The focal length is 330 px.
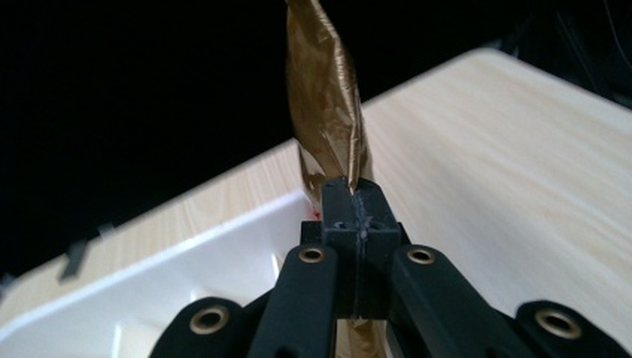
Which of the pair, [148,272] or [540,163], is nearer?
[148,272]

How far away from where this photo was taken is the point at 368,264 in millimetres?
78

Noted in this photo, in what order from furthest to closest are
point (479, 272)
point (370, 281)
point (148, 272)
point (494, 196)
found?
point (494, 196) → point (479, 272) → point (148, 272) → point (370, 281)

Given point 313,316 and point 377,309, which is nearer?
point 313,316

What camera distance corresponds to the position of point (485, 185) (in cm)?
25.4

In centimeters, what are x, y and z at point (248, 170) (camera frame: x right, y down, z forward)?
(-7.4, -0.9, 35.8)

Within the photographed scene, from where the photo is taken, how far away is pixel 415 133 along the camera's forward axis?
0.316 meters

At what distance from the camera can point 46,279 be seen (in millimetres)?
343

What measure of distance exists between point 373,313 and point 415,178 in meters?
0.214

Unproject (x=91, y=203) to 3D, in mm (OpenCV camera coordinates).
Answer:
(-525, 58, 754)

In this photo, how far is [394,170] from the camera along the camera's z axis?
0.293 m

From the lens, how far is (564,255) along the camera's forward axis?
0.666 ft

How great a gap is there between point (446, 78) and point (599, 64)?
0.948m

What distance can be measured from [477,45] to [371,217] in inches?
42.95

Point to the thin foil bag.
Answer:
(328,112)

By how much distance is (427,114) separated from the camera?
0.329 metres

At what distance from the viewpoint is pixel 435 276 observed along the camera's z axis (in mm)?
64

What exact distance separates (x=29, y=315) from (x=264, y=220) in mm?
145
